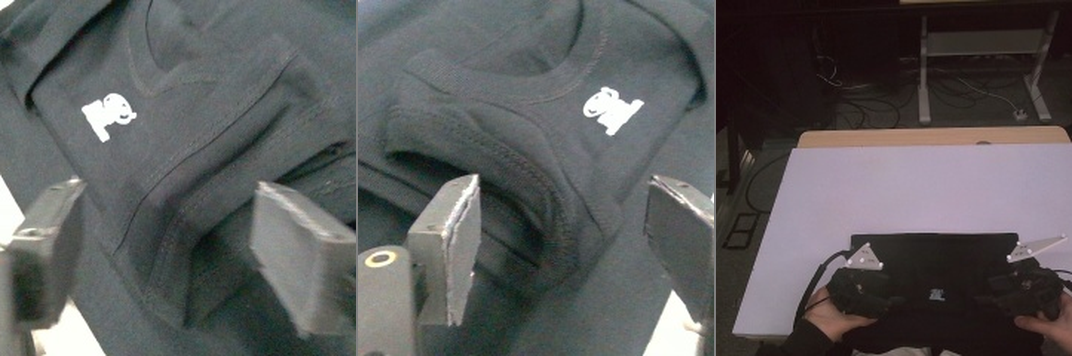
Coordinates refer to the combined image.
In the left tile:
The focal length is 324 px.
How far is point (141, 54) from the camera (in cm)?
18.2
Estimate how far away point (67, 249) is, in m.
0.083
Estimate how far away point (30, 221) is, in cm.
8.0
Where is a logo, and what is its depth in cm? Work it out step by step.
Pixel: (108, 116)
Opposite edges: (91, 125), (126, 103)
Size in pixels = sqrt((126 - 91)**2 + (125 - 103)**2) = 41 px
True size ~ 2.3 cm
Depth = focal length * true size / size in pixels = 324 * 2.3 / 41 = 18.2 cm
